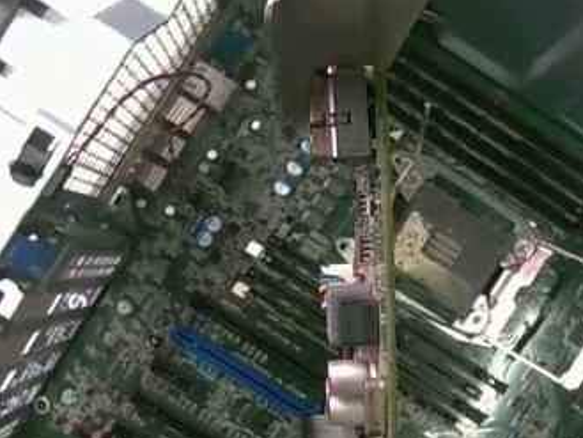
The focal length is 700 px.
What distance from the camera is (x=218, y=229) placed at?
0.380 meters

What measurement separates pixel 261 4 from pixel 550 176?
0.589 feet

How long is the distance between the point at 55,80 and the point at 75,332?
0.584ft

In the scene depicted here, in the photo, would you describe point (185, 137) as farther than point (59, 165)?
Yes

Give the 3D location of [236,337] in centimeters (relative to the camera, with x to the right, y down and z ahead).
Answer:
(-3.0, 6.5, 37.5)

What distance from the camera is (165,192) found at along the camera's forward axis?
0.381m

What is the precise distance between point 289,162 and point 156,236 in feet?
0.271

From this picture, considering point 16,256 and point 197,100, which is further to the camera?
point 197,100

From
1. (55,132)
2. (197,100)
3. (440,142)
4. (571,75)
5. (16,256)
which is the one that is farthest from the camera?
(440,142)

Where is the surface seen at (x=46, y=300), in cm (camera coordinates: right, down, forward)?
(-10.3, 3.4, 29.3)

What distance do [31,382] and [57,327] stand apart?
0.125 ft

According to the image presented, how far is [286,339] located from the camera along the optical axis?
1.232ft

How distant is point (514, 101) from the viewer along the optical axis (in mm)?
383

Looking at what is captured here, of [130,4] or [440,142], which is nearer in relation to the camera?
[130,4]

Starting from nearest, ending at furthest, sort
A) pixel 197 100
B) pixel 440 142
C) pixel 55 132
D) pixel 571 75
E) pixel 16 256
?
1. pixel 55 132
2. pixel 16 256
3. pixel 571 75
4. pixel 197 100
5. pixel 440 142

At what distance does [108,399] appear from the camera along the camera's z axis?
1.236ft

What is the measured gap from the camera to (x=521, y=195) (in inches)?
14.85

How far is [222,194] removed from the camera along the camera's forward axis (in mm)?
382

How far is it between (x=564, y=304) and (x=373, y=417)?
0.918ft

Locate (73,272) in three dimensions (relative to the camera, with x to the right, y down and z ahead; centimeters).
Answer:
(-9.4, 2.3, 30.1)

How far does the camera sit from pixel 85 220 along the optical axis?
0.327 meters

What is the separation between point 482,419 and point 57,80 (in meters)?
0.273

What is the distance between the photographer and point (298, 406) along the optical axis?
0.369 meters
